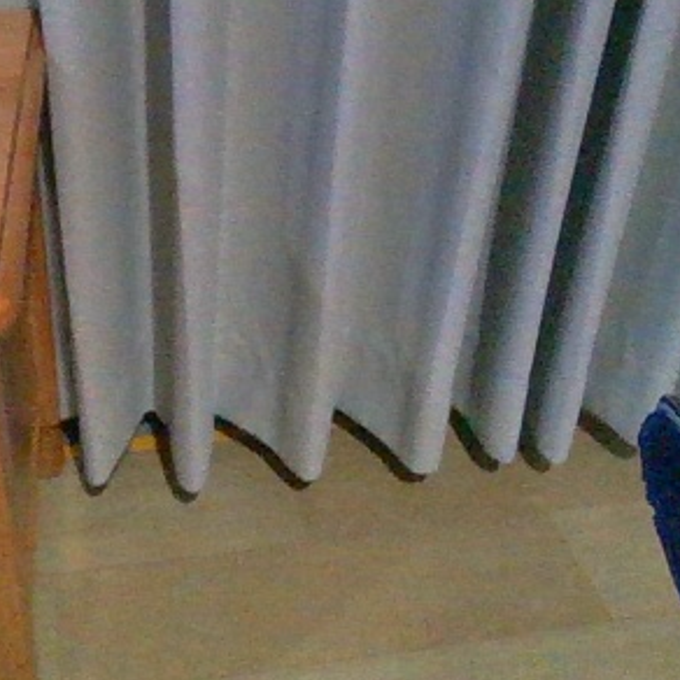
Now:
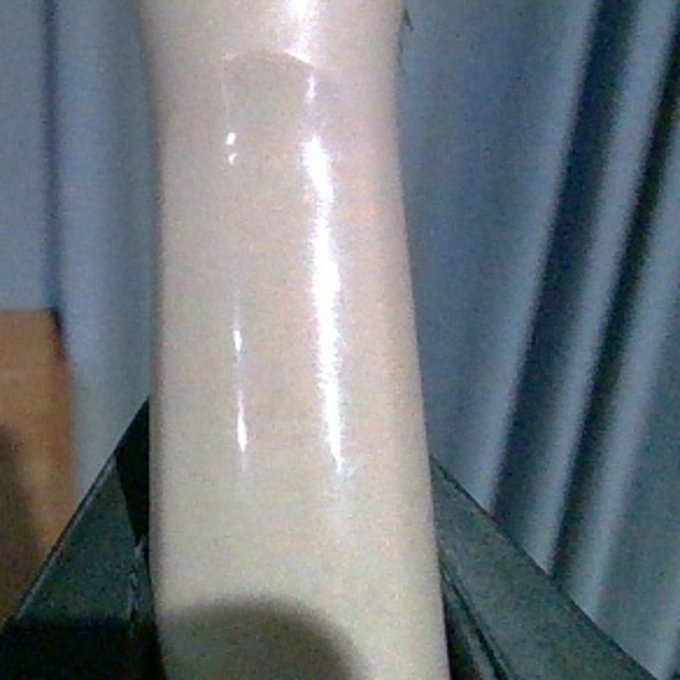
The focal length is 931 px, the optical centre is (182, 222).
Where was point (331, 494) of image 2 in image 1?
moved
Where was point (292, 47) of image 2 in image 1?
out of view
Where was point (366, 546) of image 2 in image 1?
moved
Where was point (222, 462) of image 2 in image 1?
moved
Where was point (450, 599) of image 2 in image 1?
on the gripper
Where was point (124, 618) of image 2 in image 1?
on the gripper
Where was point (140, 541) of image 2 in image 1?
on the gripper
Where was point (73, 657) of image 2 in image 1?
on the gripper
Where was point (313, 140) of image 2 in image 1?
out of view
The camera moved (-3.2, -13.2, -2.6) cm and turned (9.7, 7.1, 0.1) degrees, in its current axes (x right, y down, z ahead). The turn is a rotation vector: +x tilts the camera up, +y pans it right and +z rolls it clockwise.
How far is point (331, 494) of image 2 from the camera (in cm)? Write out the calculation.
Match in image 1: it moved, so can't triangulate
Depth by eye ≈ 7.0 cm
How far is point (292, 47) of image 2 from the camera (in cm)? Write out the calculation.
Match in image 1: out of view, so can't triangulate
Depth by eye ≈ 8.1 cm
